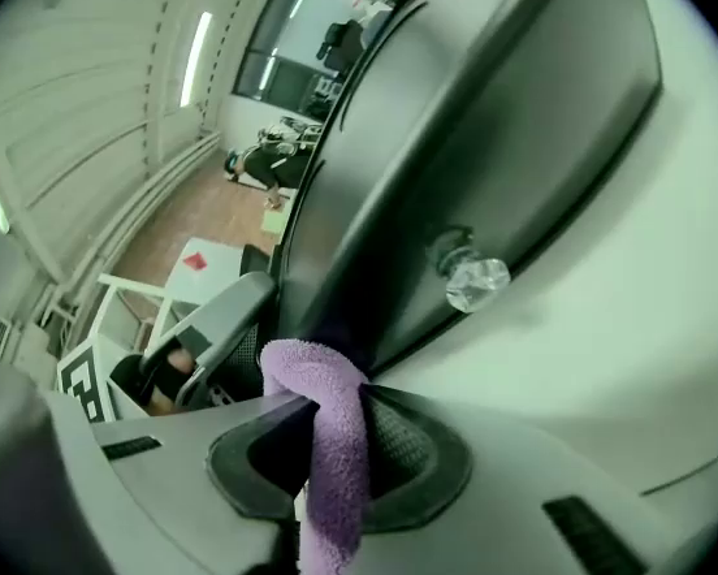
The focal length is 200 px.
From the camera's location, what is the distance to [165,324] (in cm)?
87.5

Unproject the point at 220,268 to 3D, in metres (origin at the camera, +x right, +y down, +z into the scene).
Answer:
(-1.028, -0.145, 1.260)

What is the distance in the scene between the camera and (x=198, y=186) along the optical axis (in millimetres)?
2317

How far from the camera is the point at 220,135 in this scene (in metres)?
2.966

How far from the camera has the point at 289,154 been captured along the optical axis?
161.4cm

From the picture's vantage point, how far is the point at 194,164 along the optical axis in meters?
2.394

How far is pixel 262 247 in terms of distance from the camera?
2360 mm

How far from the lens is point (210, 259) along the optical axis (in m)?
1.246

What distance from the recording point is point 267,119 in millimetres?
3041

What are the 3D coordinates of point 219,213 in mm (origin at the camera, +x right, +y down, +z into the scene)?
(-1932, -1040, 2264)

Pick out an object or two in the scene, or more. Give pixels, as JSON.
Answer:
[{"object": "clear faceted knob", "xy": [475, 279]}, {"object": "purple fluffy cloth", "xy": [306, 371]}]

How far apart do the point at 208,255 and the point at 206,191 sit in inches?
79.67
